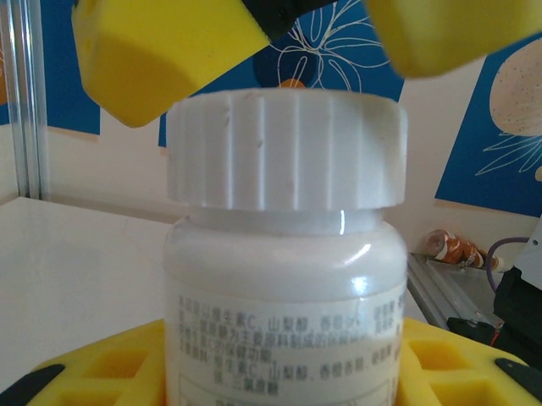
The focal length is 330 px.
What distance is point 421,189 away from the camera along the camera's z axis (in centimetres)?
64.0

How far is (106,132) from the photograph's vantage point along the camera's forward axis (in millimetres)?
617

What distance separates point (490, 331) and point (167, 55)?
55.4 cm

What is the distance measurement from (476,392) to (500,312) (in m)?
0.389

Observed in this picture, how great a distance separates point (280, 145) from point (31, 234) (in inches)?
23.10

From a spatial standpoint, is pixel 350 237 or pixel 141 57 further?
pixel 141 57

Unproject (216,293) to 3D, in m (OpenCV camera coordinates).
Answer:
(-0.007, 0.012, 0.044)

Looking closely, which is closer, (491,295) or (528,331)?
(528,331)

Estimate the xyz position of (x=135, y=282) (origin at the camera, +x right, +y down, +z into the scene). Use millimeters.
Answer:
(-182, 107, 442)

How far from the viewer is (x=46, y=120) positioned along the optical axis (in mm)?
612

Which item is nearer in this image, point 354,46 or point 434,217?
point 354,46

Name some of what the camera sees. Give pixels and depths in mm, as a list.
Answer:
- white bottle (283, 279): 42 mm

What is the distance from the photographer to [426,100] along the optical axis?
58.1 centimetres

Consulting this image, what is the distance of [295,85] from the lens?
0.584 m

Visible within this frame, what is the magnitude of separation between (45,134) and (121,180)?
6.29 inches

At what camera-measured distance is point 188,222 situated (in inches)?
2.06

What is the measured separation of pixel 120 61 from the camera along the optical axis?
0.263 feet

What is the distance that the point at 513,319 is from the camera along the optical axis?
35.2 cm
